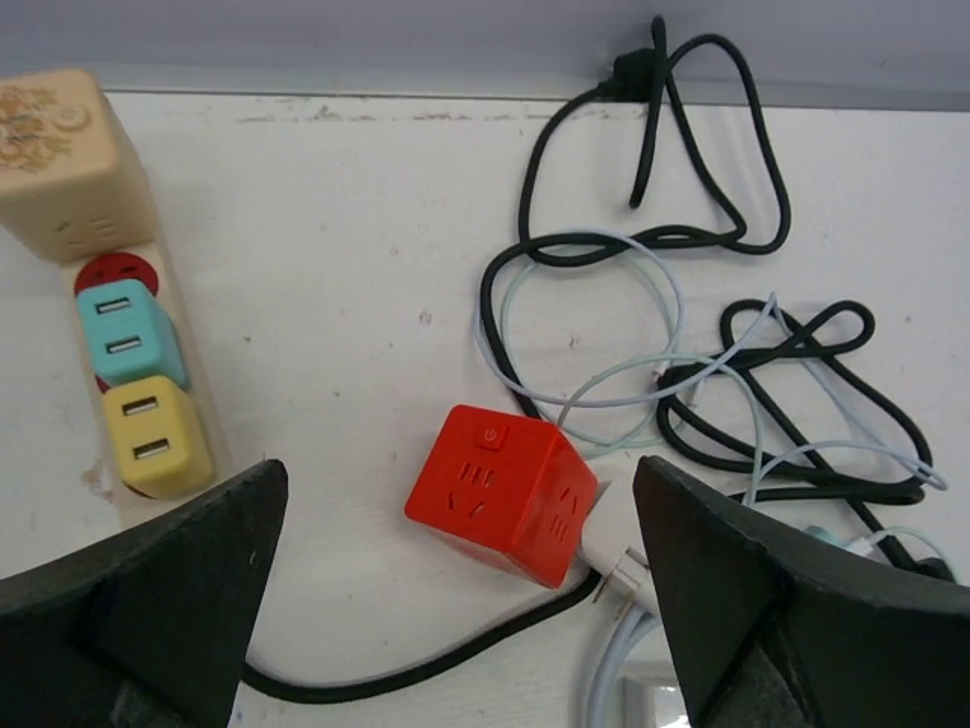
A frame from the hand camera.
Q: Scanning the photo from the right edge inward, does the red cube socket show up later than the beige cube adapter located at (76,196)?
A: no
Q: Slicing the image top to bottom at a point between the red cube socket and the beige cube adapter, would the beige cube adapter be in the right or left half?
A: left
